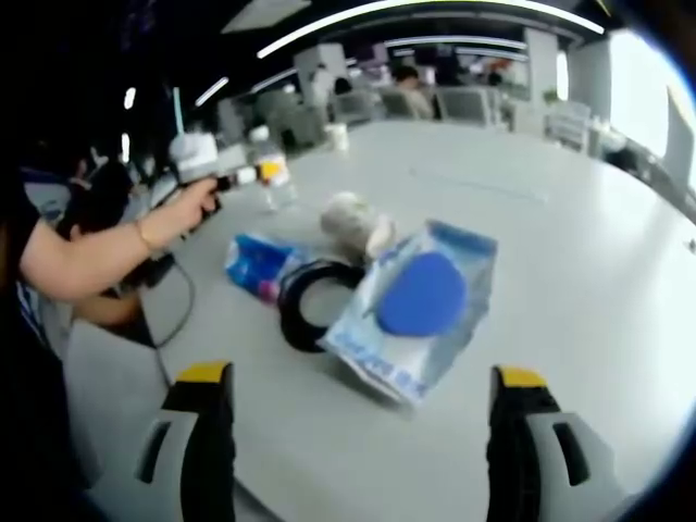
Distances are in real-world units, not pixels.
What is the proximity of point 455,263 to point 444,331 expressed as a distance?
0.287 feet

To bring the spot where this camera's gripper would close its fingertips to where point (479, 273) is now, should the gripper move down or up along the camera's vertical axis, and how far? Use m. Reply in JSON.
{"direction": "up", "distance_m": 0.046}

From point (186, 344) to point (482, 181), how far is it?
59.4 cm

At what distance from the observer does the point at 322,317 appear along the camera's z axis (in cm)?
24.7

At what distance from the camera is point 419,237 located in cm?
27.7

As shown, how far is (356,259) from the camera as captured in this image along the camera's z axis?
30.2cm

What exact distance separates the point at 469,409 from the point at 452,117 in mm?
2042

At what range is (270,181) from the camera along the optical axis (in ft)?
1.26

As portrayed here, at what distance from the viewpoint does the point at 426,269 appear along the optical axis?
0.24 m

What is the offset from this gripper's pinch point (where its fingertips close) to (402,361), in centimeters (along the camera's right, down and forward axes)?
(2.7, 2.6, 5.3)

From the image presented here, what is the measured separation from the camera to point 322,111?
2750mm

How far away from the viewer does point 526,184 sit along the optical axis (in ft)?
1.22

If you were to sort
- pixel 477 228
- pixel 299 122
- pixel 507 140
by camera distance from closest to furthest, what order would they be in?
pixel 477 228, pixel 507 140, pixel 299 122

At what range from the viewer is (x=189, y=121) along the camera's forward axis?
3103 millimetres

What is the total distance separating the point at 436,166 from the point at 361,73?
338.6 centimetres

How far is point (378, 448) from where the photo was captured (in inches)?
5.63

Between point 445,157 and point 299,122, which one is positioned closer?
point 445,157

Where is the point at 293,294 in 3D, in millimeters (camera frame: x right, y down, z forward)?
(-75, 34, 258)

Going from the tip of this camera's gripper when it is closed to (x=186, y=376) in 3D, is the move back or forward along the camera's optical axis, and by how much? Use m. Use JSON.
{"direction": "back", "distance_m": 0.055}

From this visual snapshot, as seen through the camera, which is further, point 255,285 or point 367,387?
point 255,285

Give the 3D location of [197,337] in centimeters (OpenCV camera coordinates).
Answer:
(-22.5, 10.2, 25.5)

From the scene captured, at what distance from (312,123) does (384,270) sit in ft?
11.93

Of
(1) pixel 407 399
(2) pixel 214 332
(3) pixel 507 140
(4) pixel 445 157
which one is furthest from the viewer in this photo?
(3) pixel 507 140

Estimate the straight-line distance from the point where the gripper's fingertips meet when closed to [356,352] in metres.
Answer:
0.05

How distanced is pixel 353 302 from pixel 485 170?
0.44 metres

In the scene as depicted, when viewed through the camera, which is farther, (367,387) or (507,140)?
(507,140)

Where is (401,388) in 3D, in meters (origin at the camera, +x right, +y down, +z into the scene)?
(0.034, 0.096, 0.158)
